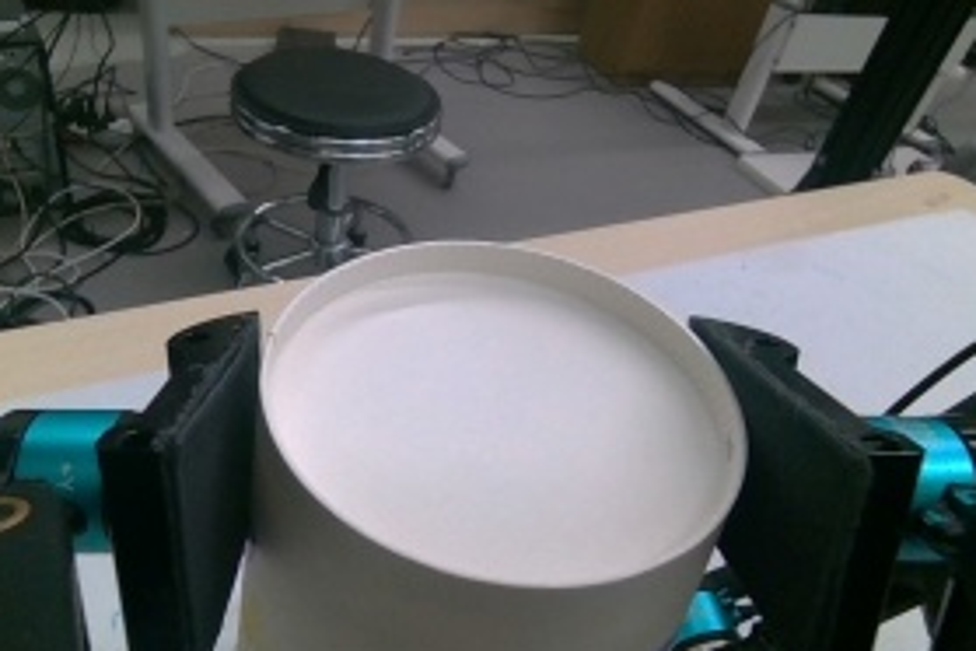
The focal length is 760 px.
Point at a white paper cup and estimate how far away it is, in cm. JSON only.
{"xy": [501, 456], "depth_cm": 8.4}
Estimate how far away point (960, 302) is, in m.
0.487
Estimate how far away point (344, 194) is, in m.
1.217
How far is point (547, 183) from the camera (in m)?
1.935
